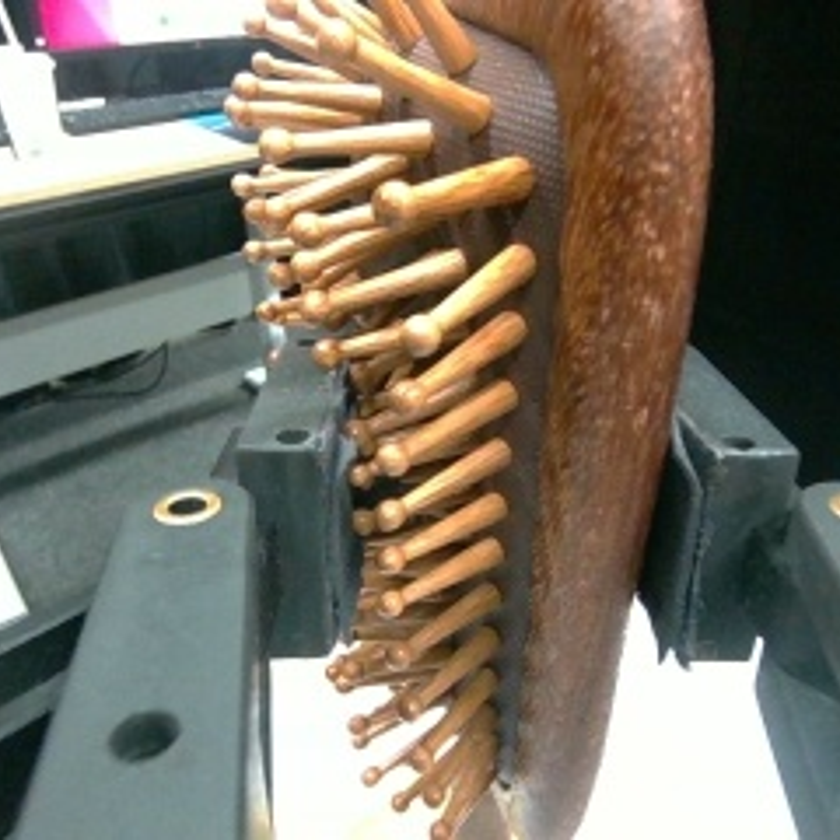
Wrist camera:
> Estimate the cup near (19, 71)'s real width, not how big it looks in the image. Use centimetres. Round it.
About 8 cm across.
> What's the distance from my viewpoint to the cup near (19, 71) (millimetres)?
1033 mm or so.
